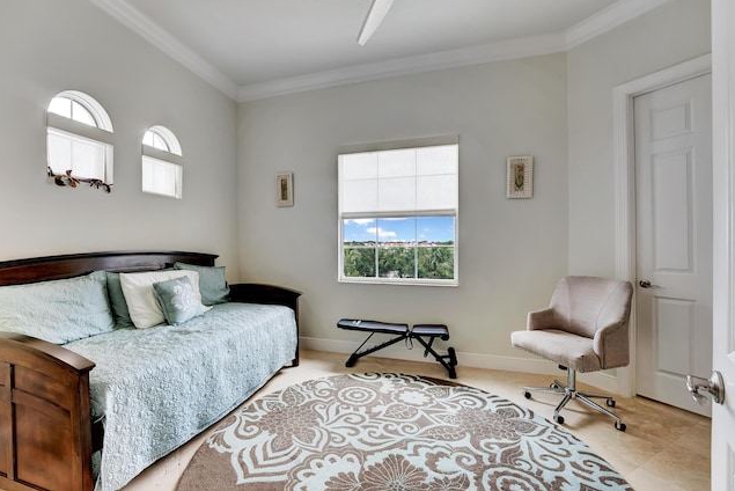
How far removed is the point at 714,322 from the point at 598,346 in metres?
1.55

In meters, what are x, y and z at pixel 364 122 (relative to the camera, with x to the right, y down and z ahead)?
(-0.04, -1.28, 3.38)

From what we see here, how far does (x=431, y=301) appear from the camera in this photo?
3.19 meters

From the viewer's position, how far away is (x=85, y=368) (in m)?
1.29

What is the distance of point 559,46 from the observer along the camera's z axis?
2.85 meters

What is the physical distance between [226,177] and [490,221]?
9.38ft

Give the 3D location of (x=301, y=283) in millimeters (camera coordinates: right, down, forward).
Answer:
(-728, 415, 3591)

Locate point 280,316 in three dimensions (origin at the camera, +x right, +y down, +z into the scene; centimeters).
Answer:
(-76, 62, 284)

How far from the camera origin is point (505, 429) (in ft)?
6.67

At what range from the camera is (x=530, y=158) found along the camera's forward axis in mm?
2894

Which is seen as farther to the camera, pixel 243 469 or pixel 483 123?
pixel 483 123

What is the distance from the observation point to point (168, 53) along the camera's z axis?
2.94 m

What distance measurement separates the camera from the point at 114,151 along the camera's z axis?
2.52 metres

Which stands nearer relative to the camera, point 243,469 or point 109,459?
point 109,459

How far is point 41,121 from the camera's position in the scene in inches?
81.6

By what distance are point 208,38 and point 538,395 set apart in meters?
4.08

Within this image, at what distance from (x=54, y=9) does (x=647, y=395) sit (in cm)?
493

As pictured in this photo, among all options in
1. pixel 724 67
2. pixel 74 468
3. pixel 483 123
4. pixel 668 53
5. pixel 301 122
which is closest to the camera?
pixel 724 67

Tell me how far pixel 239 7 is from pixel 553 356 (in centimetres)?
342

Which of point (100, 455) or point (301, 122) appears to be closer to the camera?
point (100, 455)

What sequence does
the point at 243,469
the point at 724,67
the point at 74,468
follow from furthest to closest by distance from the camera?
the point at 243,469, the point at 74,468, the point at 724,67

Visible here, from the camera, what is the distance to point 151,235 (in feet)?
9.25

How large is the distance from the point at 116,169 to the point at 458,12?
2.95 meters
